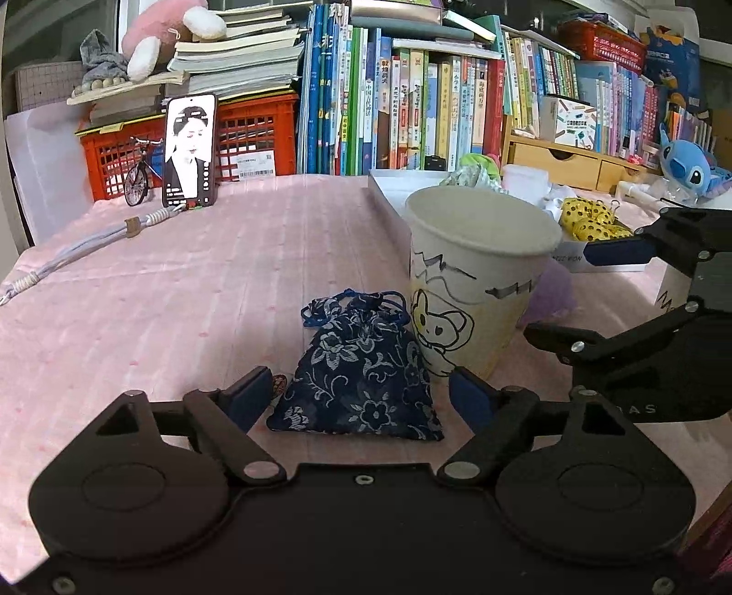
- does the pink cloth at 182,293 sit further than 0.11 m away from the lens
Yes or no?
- yes
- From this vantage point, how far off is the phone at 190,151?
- 0.396 m
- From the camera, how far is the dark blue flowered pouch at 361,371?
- 0.147 m
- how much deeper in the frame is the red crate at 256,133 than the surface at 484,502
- 0.410 m
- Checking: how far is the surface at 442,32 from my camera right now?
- 0.450 m
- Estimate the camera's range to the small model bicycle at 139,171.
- 0.426 m
